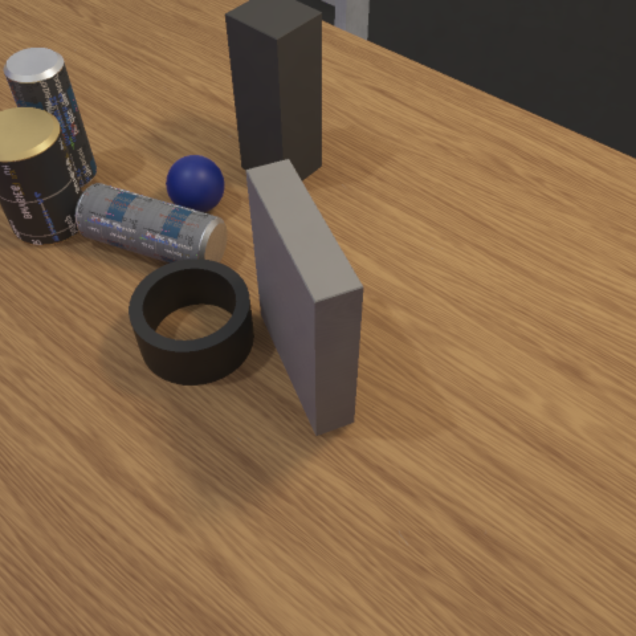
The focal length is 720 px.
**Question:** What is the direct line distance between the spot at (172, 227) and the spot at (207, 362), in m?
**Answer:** approx. 0.139 metres

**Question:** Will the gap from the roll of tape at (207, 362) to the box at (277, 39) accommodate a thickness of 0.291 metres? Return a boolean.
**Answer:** false

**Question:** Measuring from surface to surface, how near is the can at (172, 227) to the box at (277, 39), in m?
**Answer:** approx. 0.090 metres

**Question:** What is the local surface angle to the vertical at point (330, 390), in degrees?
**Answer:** approx. 0 degrees

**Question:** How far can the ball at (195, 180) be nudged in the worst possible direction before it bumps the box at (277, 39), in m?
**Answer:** approx. 0.041 metres

